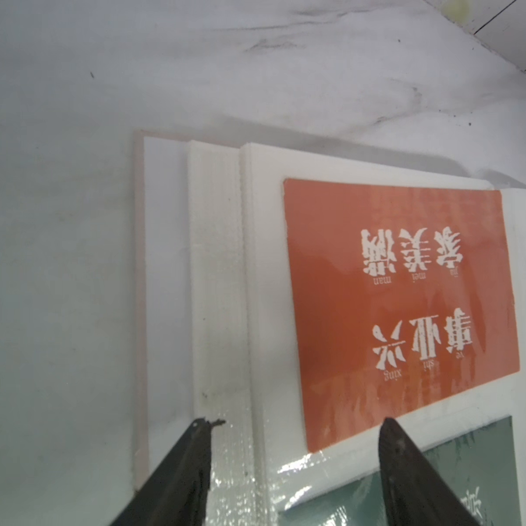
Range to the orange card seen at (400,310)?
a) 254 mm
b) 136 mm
b
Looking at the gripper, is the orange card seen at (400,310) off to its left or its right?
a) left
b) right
b
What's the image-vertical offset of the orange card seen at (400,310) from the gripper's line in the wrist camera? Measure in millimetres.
Up 9 mm.
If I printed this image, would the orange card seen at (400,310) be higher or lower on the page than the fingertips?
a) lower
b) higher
b
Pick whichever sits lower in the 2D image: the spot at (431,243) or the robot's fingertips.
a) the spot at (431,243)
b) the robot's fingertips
b
